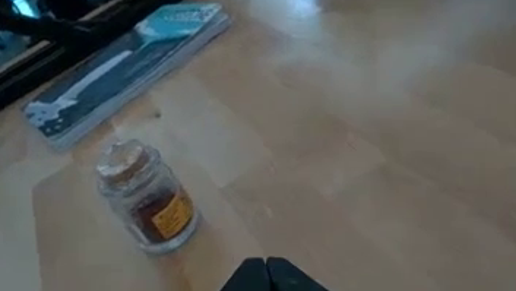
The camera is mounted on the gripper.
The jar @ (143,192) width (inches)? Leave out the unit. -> 1.5
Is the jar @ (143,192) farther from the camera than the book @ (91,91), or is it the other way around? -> book
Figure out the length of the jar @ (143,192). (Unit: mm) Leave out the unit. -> 68
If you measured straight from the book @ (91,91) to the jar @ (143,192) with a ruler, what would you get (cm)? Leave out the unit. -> 26.1
